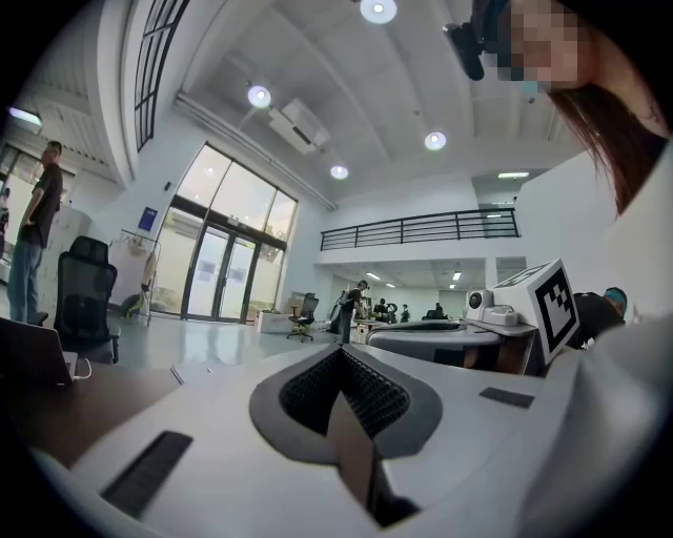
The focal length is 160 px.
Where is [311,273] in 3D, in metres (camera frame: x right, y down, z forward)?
(-0.865, 0.194, 5.291)

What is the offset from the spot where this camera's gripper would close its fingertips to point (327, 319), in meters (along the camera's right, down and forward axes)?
(-0.379, 1.896, 5.655)

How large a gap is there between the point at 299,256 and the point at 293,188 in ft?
7.334

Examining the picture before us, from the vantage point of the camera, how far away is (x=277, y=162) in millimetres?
3780

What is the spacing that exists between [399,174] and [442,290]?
17.067ft

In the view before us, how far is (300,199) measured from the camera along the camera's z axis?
16.337ft

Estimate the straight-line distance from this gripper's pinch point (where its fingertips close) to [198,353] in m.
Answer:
2.624

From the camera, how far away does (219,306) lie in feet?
10.785

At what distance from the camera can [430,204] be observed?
3801 mm

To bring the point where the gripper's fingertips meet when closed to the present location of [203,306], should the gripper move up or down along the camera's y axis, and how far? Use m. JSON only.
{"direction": "down", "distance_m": 0.841}

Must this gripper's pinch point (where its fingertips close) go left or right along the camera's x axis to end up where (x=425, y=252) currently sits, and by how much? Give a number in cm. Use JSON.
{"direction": "right", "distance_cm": 211.6}

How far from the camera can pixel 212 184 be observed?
2.966 m

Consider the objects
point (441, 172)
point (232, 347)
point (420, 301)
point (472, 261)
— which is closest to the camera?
point (232, 347)

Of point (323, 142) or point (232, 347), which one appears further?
point (323, 142)

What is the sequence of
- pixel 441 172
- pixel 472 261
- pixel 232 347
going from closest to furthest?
pixel 232 347 → pixel 472 261 → pixel 441 172

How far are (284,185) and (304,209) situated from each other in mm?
1017

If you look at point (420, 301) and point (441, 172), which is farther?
point (420, 301)

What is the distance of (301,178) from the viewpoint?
446.5 cm

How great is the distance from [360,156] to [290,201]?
8.708ft

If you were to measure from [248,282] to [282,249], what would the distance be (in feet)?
4.596

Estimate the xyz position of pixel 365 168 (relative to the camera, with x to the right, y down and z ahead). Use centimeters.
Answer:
(92.0, -328.7, 470.5)

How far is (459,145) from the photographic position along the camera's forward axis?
2940 mm

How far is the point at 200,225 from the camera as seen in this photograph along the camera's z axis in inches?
113.24

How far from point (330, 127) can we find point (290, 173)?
1744 millimetres

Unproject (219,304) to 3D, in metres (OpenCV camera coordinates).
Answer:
(-2.871, 0.883, 3.296)

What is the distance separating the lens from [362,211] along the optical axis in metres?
5.035
